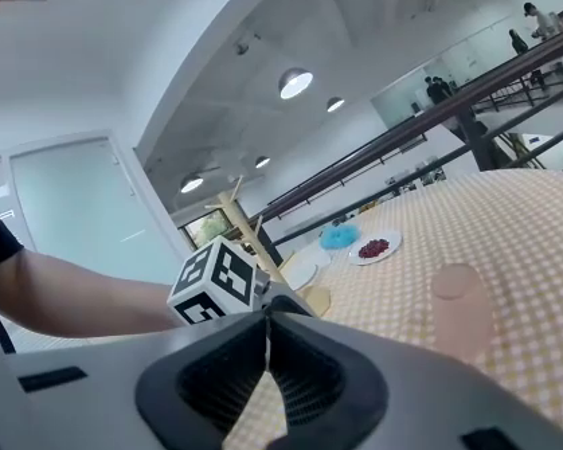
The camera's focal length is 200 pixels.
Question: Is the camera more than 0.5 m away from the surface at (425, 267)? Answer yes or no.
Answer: No

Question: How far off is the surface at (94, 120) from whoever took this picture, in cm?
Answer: Approximately 131.4 cm

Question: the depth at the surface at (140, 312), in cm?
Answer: Approximately 20.5 cm

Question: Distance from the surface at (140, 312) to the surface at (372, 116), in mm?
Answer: Approximately 7198 mm

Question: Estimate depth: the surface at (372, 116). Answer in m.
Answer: Approximately 5.670 m

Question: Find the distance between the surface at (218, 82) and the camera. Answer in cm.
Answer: Approximately 331.4 cm

